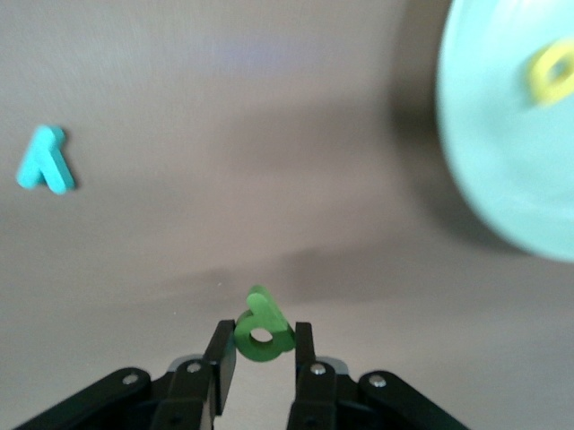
the spot at pixel (390, 147) depth from viewpoint: 0.182 m
camera-nearest of the spot at pixel (517, 76) and the spot at pixel (534, 281): The spot at pixel (517, 76)
the spot at pixel (528, 185)/the spot at pixel (329, 384) closer to camera: The spot at pixel (329, 384)
range to the spot at pixel (332, 189): 0.189 m
lens-to-spot at pixel (186, 132) distance: 0.176 m
estimated 3D distance, the spot at pixel (186, 132) to the spot at pixel (329, 384): 0.133 m
